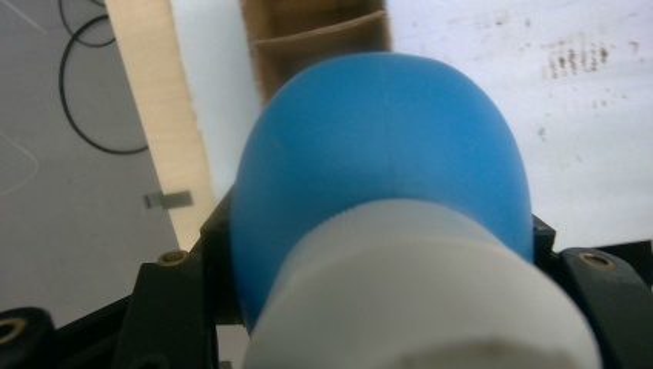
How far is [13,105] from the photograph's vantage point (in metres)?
1.108

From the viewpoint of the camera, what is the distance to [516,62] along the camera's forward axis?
38.4cm

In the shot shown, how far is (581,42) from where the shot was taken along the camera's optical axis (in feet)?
1.234

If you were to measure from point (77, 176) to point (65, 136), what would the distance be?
14.0 centimetres

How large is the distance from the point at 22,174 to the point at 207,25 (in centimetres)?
121.3

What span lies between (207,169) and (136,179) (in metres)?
0.858

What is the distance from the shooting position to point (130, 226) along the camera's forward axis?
1.195m

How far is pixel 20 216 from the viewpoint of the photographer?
3.946 feet

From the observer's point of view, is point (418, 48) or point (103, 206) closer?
point (418, 48)

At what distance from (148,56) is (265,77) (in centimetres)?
25.5

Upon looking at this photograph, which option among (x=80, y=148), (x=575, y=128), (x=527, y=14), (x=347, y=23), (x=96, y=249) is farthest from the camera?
(x=96, y=249)

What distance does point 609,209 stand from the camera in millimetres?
421

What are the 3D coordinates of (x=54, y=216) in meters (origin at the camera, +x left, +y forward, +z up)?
(0.985, 1.198, -0.113)

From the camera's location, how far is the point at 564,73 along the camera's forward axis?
385 millimetres

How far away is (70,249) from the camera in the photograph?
4.033 ft

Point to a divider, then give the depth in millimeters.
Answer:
(314,37), 242 millimeters

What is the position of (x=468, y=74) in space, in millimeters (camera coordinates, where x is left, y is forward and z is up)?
(-166, 390, 130)

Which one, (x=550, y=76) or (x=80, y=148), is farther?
(x=80, y=148)
